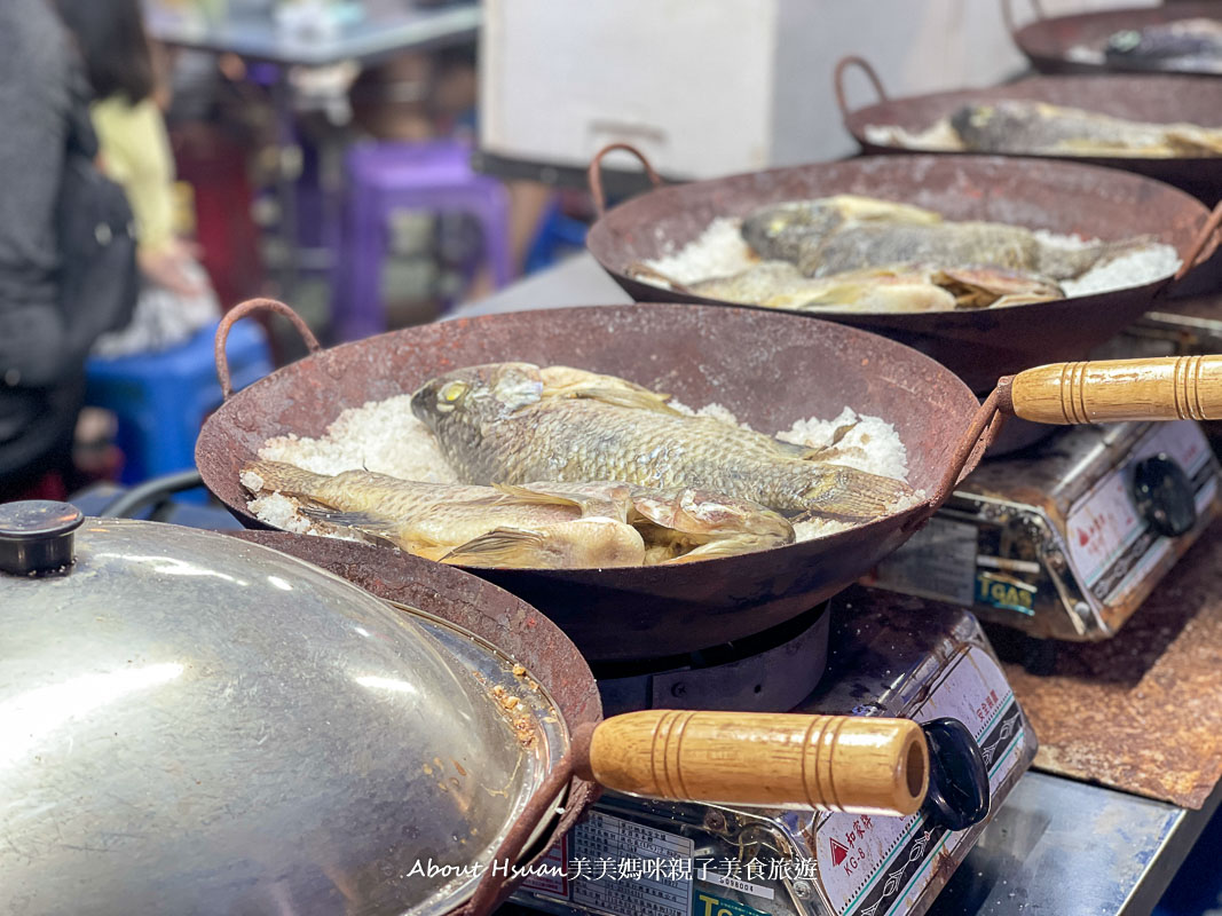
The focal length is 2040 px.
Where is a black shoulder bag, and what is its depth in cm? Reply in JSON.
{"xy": [93, 238], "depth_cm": 231.3}
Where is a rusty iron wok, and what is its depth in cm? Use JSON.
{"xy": [660, 362], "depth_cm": 127.9}
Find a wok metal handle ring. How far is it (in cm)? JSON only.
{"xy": [964, 455], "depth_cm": 104.7}
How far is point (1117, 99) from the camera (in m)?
1.97
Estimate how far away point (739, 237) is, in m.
1.57
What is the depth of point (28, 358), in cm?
217.9
